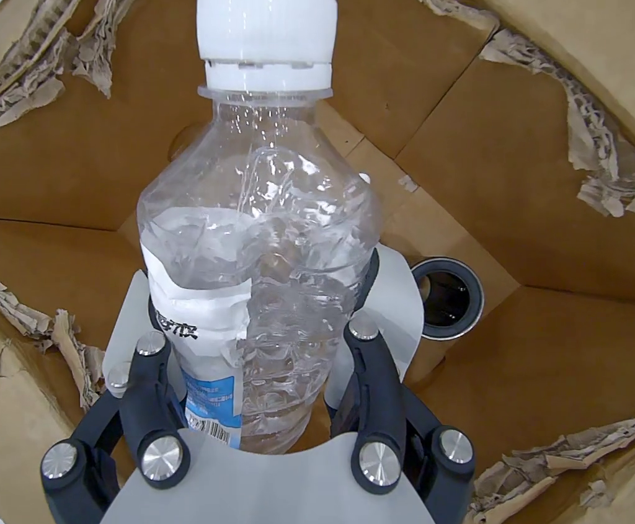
- depth reading for the spot at <352, 111>: 9.4 inches
- the spot at <41, 134> camera depth: 5.5 inches
- camera-to-spot at <571, 167> distance: 5.0 inches
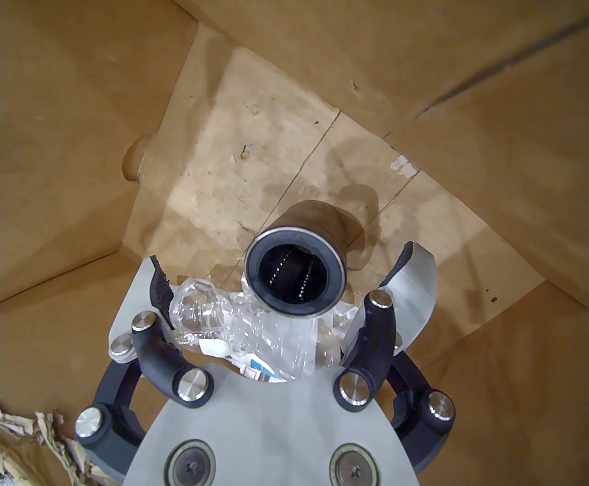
- depth reading for the spot at <243, 474>: 2.2 inches
- the spot at <284, 472> camera depth: 2.3 inches
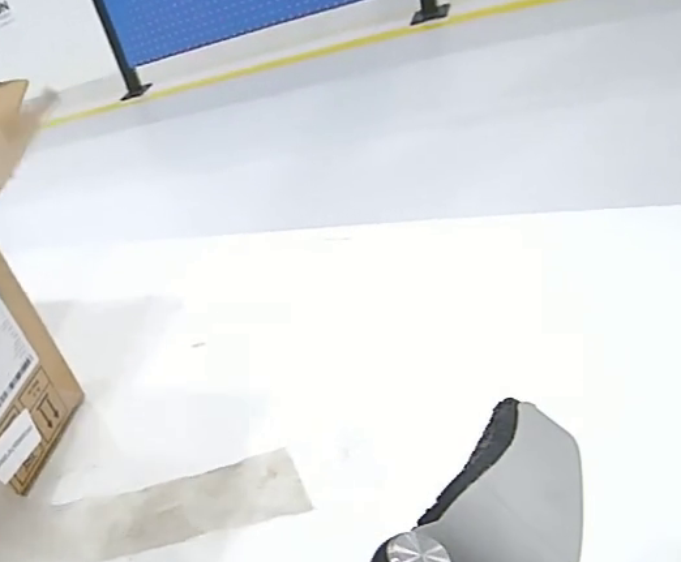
- depth reading for the spot at <669, 168>: 71.2 inches
- the spot at <105, 207> camera depth: 94.2 inches
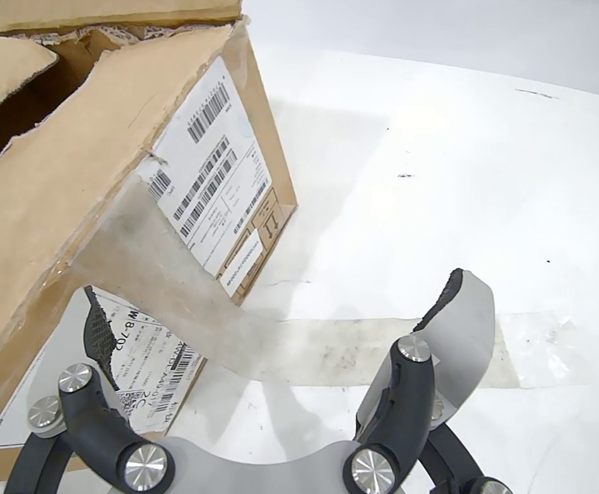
- depth reading for the spot at <489, 39>: 53.8 inches
- the spot at <386, 220> camera depth: 10.5 inches
